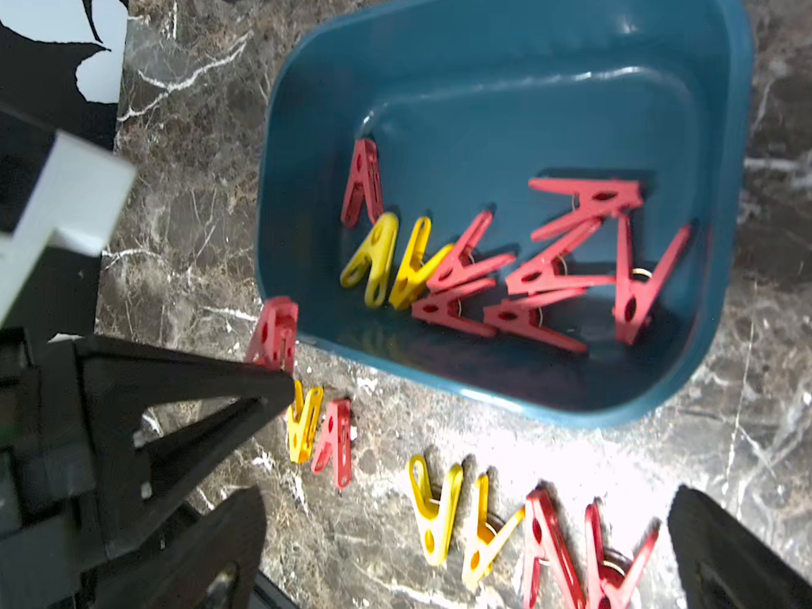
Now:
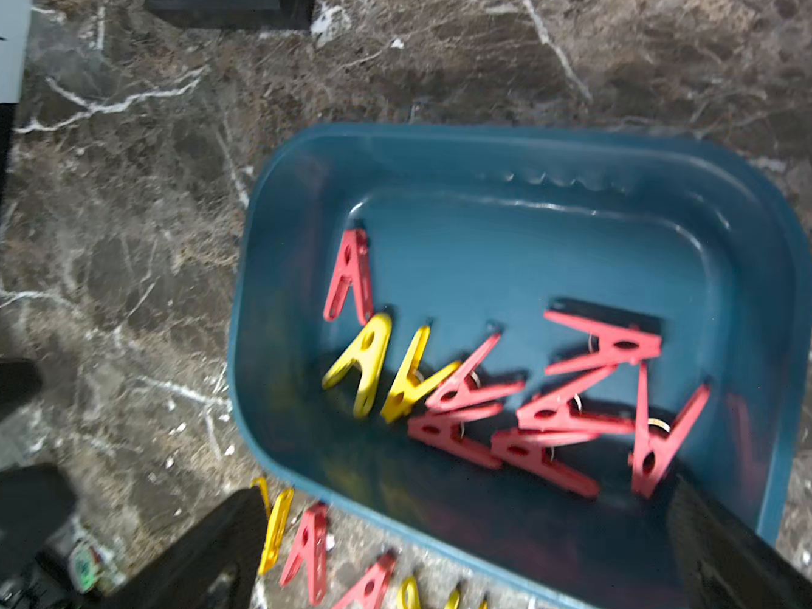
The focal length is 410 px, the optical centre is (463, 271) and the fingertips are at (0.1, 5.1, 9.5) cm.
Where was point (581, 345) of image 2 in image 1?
[565, 209]
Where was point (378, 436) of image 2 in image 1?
[388, 319]
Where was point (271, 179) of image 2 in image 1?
[283, 86]
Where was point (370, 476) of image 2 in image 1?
[382, 345]
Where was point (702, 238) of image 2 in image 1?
[682, 78]
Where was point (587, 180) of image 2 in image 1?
[557, 33]
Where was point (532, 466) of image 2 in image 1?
[522, 329]
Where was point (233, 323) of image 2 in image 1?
[256, 233]
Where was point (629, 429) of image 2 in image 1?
[612, 280]
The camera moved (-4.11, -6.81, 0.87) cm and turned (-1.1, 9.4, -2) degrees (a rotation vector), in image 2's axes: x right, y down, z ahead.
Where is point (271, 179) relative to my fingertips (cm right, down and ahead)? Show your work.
In image 1: (283, 86)
Lens distortion: small
Without the rotation = (283, 86) rotated by (1.1, -9.4, 2) degrees = (201, 51)
Parallax in y = 51 - 179 = -128 px
Pixels from centre = 51 - 271 = -220 px
Depth = (focal length × move down - pixels from centre × move ahead) / parallax = (410 × (-6.81) - (-220) × 0.87) / (-128) = (-2792.1 - (-191.4)) / (-128) = -2600.7 / (-128) = 20.3 cm
Right of the camera ≈ -9.5 cm
Down from the camera ≈ -4.3 cm
From the fingertips = (right, down, depth) - fingertips = (-9.5, -4.3, 20.3) - (0.1, 5.1, 9.5) = (-9.6, -9.4, 10.8) cm
Between the fingers? no
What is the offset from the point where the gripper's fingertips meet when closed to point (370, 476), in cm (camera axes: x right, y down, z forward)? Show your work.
In image 1: (382, 345)
Lens distortion: small
Without the rotation = (382, 345) rotated by (1.1, -9.4, 2) degrees = (307, 336)
Parallax in y = 336 - 476 = -140 px
Pixels from centre = 336 - 271 = 65 px
Depth = (focal length × move down - pixels from centre × move ahead) / parallax = (410 × (-6.81) - 65 × 0.87) / (-140) = (-2792.1 - 56.55) / (-140) = -2848.65 / (-140) = 20.3 cm
Right of the camera ≈ -4.6 cm
Down from the camera ≈ 9.5 cm
From the fingertips = (right, down, depth) - fingertips = (-4.6, 9.5, 20.3) - (0.1, 5.1, 9.5) = (-4.7, 4.4, 10.8) cm
Between the fingers? no
